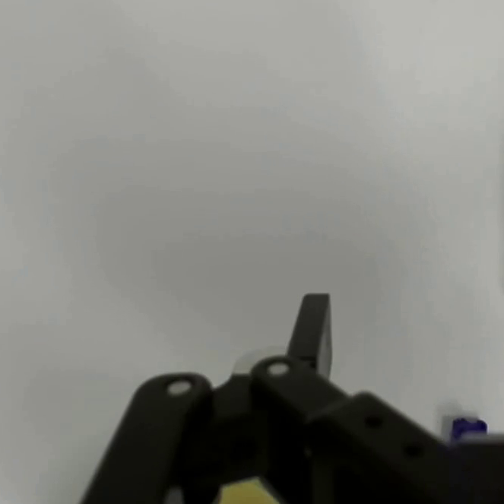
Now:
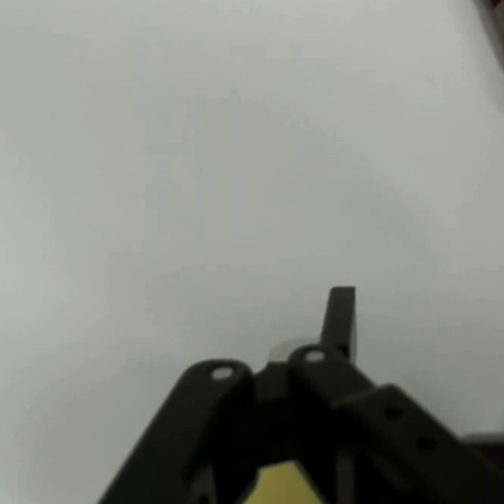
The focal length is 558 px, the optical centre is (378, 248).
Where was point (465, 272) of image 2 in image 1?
[428, 402]
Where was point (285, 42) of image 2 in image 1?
[363, 175]
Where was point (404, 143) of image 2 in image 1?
[423, 290]
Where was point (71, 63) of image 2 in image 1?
[172, 113]
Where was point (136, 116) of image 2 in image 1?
[212, 181]
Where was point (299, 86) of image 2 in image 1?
[361, 214]
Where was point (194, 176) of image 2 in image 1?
[243, 250]
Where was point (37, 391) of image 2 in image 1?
[25, 373]
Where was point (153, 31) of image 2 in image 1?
[257, 118]
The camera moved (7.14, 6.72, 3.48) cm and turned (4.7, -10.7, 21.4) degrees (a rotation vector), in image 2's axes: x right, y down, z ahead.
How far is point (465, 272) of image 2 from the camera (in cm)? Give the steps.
In image 1: (428, 402)
Lens distortion: small
Without the rotation = (428, 402) rotated by (-4.7, 10.7, -21.4) degrees = (603, 408)
Disparity in x = 603 - 465 = 138 px
Pixels from centre = 603 - 378 = 225 px
Depth = (focal length × move right - pixels from centre × move ahead) / disparity = (558 × 7.14 - 225 × 3.48) / 138 = (3984.12 - 783) / 138 = 3201.12 / 138 = 23.2 cm
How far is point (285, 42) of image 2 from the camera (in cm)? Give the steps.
In image 1: (363, 175)
Lens distortion: small
Without the rotation = (363, 175) rotated by (-4.7, 10.7, -21.4) degrees = (448, 211)
Disparity in y = 211 - 42 = 169 px
Pixels from centre = 211 - 248 = -37 px
Depth = (focal length × move down - pixels from centre × move ahead) / disparity = (558 × 6.72 - (-37) × 3.48) / 169 = (3749.76 - (-128.76)) / 169 = 3878.52 / 169 = 22.9 cm
